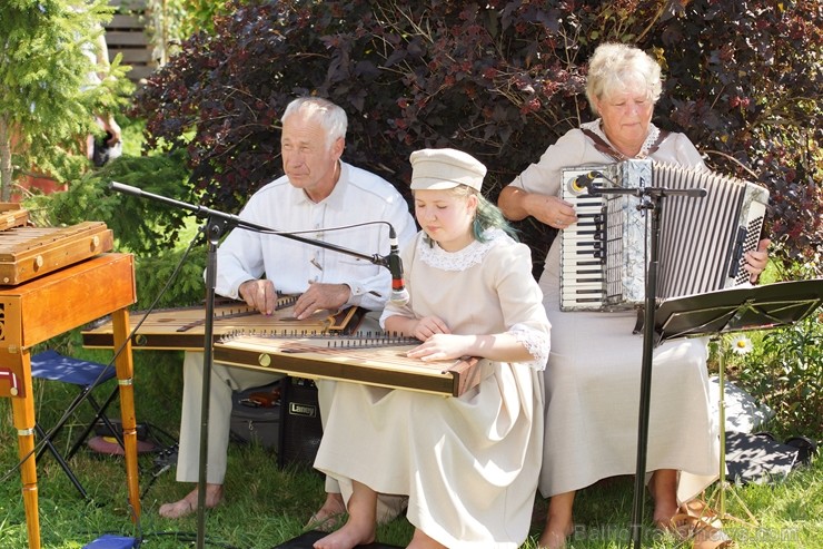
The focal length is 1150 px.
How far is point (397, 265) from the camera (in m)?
3.738
